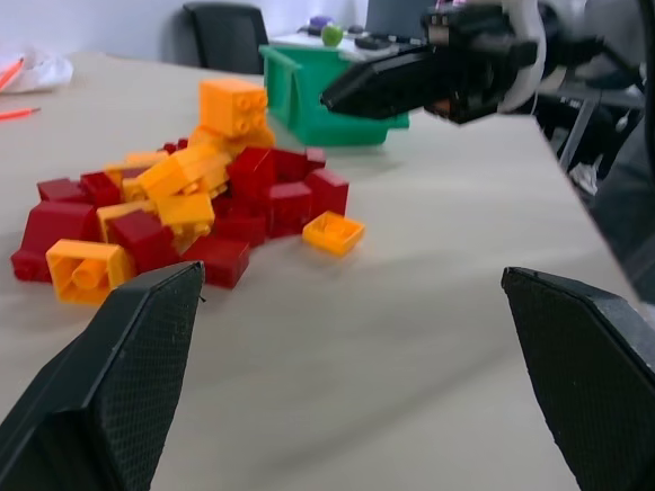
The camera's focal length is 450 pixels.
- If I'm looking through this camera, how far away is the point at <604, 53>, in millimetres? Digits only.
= 268
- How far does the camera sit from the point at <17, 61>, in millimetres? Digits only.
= 588
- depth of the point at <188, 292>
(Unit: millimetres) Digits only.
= 93
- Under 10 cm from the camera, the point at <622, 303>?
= Yes
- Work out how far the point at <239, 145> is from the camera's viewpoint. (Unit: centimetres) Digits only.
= 33.3
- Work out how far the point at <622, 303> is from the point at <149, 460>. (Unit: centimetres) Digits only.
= 8.2
